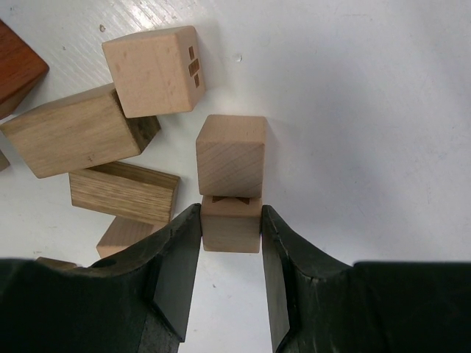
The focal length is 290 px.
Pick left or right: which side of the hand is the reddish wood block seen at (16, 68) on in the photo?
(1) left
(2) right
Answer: (1)
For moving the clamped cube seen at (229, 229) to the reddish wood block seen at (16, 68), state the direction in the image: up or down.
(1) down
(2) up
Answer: (2)
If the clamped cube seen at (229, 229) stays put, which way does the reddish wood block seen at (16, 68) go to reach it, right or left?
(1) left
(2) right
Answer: (2)
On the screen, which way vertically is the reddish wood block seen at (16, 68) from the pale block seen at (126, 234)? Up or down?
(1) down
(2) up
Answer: (2)
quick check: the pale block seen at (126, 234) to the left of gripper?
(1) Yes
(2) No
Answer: (1)
